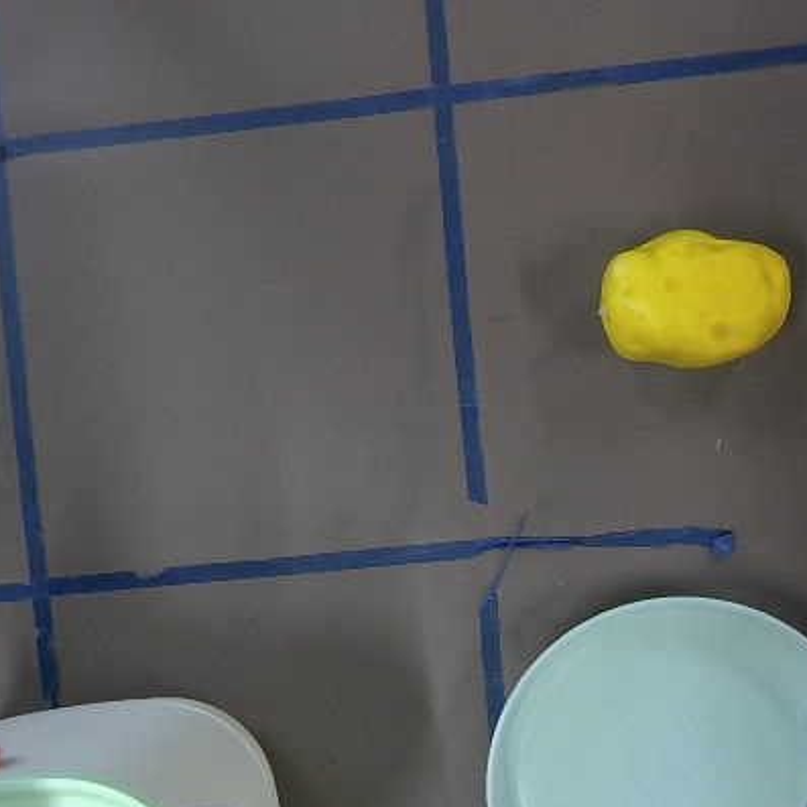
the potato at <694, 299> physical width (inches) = 3.5
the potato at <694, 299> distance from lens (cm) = 43.3
